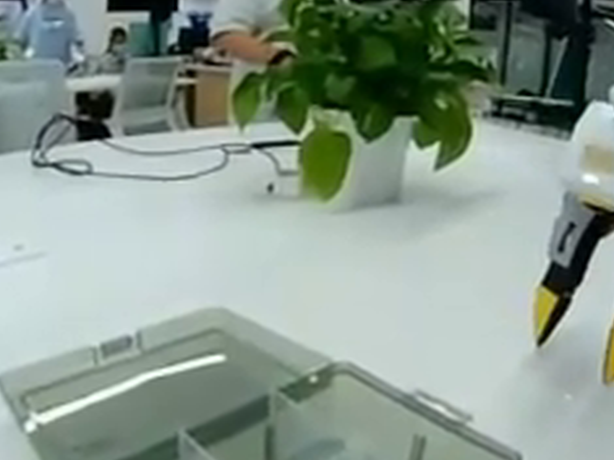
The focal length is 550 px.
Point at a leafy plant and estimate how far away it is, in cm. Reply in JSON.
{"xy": [382, 64], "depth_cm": 64.6}
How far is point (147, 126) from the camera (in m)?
3.048
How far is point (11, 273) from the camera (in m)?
0.477
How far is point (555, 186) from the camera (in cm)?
100.7
